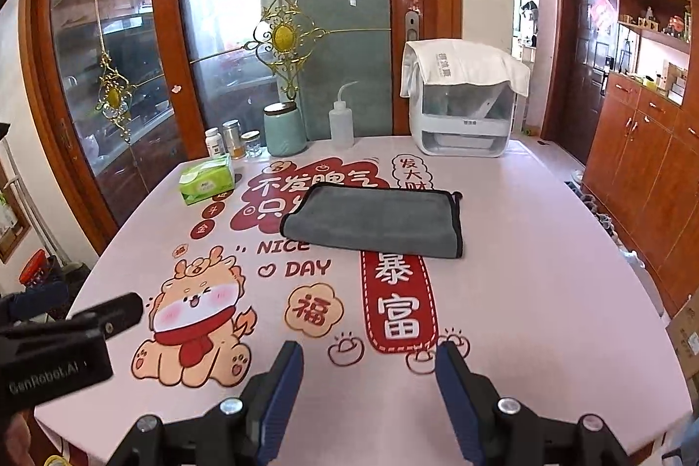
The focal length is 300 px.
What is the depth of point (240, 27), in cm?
58.9
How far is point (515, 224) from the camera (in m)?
0.521
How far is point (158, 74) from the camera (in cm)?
66.4
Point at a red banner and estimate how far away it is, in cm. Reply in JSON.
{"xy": [398, 306], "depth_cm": 40.4}
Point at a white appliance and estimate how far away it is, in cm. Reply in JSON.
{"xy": [461, 88], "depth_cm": 60.6}
